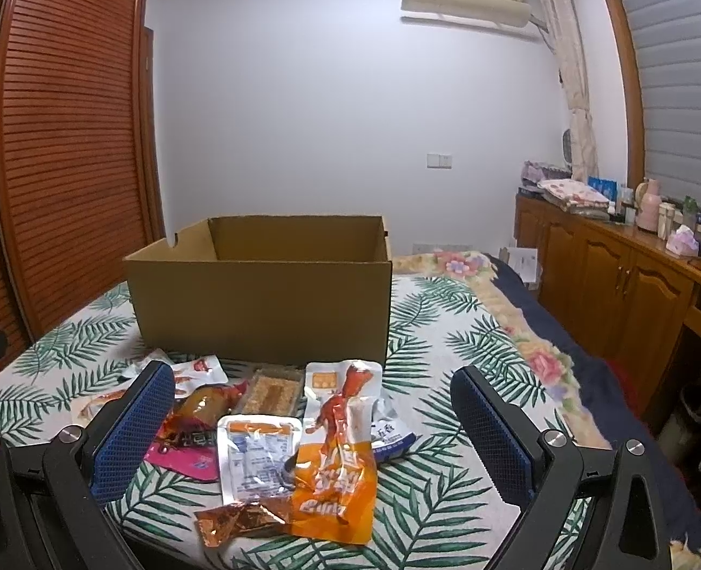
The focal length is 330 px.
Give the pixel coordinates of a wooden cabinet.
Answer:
(646, 283)

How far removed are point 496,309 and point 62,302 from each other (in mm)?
1368

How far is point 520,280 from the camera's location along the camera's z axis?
4.222 feet

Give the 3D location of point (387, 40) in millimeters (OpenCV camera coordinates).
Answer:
(288, -1555, 1705)

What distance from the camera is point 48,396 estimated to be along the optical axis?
0.245 metres

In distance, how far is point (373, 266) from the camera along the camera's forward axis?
0.303 m

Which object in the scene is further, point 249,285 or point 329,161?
point 329,161

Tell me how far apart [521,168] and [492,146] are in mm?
270

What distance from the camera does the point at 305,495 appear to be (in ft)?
0.642

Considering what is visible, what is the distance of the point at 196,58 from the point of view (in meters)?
1.717

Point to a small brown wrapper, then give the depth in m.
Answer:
(241, 518), 0.167 m

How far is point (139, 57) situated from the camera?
36.44 inches

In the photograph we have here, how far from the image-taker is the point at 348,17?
1641 millimetres

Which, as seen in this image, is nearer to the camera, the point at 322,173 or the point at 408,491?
the point at 408,491

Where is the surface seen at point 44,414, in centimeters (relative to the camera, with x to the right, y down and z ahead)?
(-31.8, 14.6, 21.9)

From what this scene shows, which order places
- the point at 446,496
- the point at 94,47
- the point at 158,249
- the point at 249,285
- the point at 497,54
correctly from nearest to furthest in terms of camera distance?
the point at 446,496
the point at 249,285
the point at 158,249
the point at 94,47
the point at 497,54

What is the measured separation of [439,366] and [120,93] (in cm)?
136.7

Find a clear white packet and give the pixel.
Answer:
(254, 457)

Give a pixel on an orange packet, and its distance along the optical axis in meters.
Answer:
(340, 473), 0.201 meters

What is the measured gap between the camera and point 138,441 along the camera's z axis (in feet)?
0.243

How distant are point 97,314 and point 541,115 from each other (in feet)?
8.524
